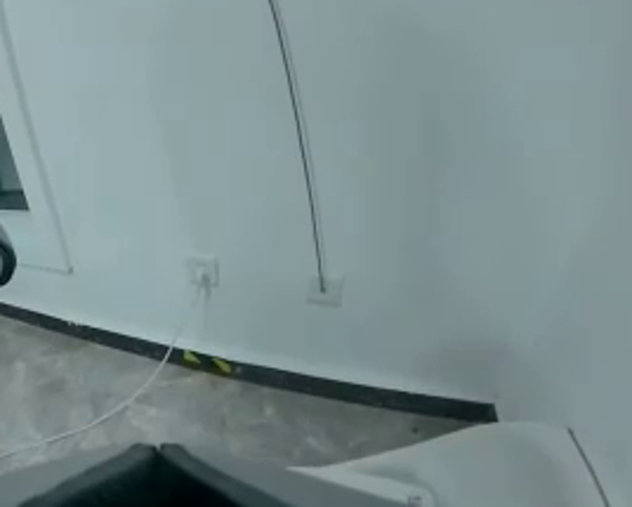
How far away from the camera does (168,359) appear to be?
1180mm

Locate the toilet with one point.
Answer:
[498, 494]

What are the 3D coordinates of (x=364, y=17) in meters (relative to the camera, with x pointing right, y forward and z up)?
(0.129, 0.698, 0.468)

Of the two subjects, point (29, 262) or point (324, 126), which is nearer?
point (324, 126)

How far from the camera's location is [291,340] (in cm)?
111.0

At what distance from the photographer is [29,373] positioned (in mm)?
1002

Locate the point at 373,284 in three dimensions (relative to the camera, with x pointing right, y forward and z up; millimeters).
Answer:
(152, 995, -79)

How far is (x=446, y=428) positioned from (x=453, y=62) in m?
1.021

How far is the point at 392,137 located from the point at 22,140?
1.036 m

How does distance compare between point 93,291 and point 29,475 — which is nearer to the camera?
point 29,475

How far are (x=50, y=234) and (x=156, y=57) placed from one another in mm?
720

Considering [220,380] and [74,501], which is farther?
[220,380]

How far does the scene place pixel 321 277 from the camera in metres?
0.994

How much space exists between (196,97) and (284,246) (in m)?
0.435

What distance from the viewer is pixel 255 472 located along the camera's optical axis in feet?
0.281

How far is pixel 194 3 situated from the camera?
67.7 centimetres

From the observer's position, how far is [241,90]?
2.538ft

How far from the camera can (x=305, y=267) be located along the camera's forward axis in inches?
38.79
